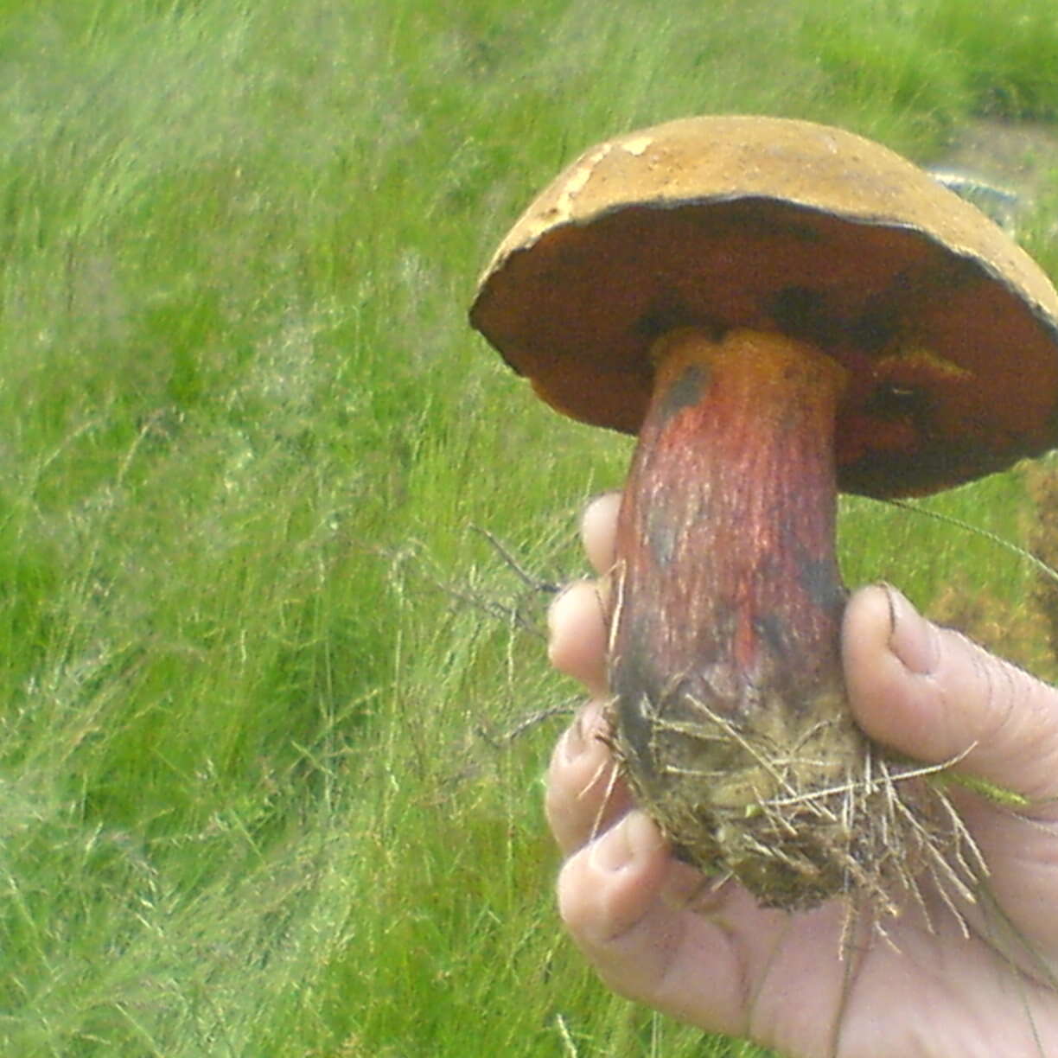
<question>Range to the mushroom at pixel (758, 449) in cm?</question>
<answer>That's 32.4 cm.</answer>
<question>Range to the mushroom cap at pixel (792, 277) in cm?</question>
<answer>That's 31.8 cm.</answer>
